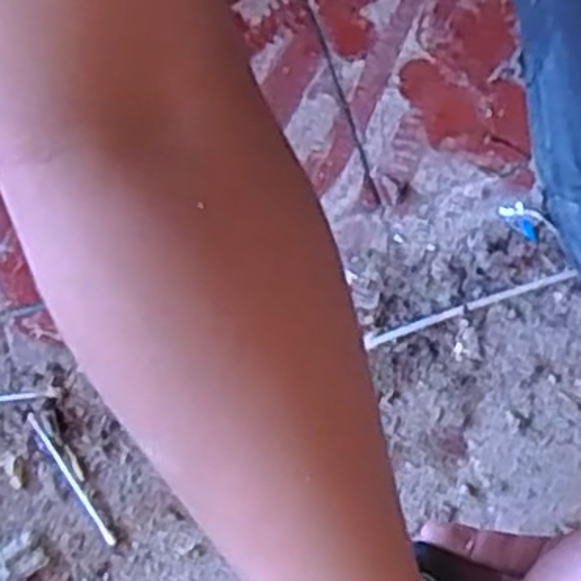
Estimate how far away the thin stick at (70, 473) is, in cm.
44.8
